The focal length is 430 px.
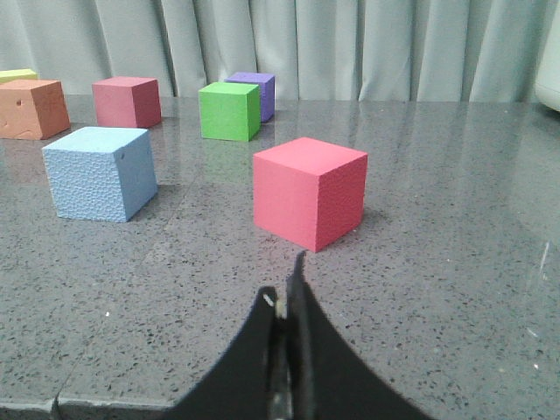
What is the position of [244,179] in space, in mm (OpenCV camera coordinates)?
(-32, -20, 427)

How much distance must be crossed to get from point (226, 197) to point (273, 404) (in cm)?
33.0

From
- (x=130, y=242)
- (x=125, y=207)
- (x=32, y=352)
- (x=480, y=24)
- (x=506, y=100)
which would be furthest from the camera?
(x=506, y=100)

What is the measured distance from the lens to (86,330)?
235 millimetres

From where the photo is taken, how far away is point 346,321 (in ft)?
0.79

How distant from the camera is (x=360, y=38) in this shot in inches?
28.05

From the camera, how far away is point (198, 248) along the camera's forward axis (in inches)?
12.22

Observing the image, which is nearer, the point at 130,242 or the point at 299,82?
the point at 130,242

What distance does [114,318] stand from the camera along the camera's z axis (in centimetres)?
24.3

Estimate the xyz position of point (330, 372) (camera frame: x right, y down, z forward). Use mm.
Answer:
(9, 29, 73)

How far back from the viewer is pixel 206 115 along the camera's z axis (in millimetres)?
532

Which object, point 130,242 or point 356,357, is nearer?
point 356,357

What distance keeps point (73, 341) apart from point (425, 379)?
178mm

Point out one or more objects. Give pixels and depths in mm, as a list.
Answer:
- red cube (309, 192): 289 mm

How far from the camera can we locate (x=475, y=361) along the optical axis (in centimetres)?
21.5

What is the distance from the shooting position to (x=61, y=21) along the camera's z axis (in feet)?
2.38

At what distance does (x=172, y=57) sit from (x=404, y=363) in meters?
0.66

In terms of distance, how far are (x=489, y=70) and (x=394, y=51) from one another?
0.16 metres
